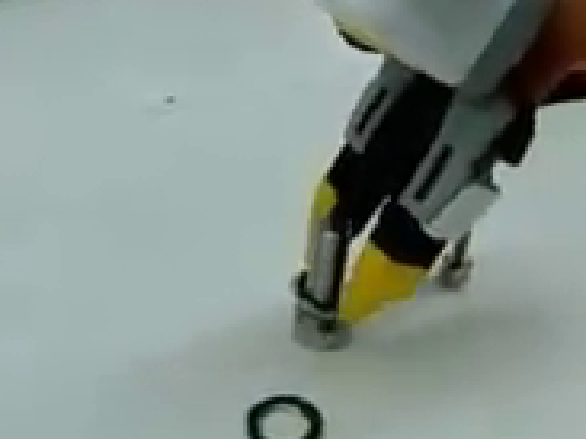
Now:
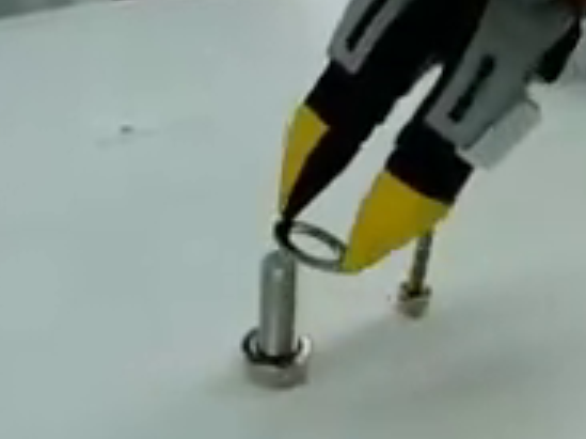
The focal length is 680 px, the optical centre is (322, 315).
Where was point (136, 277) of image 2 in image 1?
[165, 256]
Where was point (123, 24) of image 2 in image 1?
[156, 3]
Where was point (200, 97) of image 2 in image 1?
[233, 80]
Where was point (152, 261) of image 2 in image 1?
[181, 240]
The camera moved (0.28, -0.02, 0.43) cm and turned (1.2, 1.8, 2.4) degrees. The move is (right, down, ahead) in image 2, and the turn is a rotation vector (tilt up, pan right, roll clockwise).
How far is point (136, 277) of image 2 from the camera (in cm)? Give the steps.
Match in image 1: (165, 256)
Lens distortion: too large to triangulate
Estimated depth ≈ 40.7 cm
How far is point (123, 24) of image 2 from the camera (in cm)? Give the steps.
Match in image 1: (156, 3)
Lens distortion: too large to triangulate
Estimated depth ≈ 92.5 cm
